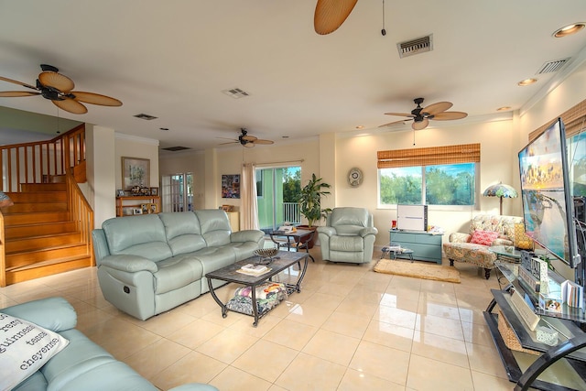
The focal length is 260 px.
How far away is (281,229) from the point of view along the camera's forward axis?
5.08m

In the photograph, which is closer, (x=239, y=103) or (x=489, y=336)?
(x=489, y=336)

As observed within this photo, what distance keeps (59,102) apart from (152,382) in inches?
119

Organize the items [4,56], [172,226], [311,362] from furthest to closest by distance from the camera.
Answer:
1. [172,226]
2. [4,56]
3. [311,362]

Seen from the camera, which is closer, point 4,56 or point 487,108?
point 4,56

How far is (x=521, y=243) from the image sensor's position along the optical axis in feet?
11.9

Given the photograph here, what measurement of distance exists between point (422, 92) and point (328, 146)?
2.63 m

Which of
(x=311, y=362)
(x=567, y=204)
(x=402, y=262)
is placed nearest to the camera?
(x=567, y=204)

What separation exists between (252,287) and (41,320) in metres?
1.42

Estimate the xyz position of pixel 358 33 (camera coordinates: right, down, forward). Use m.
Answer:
(0.56, -1.37, 2.18)

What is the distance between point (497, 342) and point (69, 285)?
505cm

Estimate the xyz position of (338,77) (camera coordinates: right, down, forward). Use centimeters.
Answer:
(53, -139, 303)

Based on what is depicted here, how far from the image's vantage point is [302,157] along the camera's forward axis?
21.1 ft

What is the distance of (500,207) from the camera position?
175 inches

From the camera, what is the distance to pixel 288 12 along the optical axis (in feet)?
6.28

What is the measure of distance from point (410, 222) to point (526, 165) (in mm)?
2547

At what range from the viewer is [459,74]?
296 centimetres

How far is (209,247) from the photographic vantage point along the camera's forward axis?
3725 mm

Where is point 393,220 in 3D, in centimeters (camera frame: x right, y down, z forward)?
(206, 51, 529)

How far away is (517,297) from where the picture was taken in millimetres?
2070

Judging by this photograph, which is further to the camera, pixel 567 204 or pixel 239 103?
pixel 239 103

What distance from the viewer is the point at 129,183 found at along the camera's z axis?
5980mm

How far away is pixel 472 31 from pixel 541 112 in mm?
2278
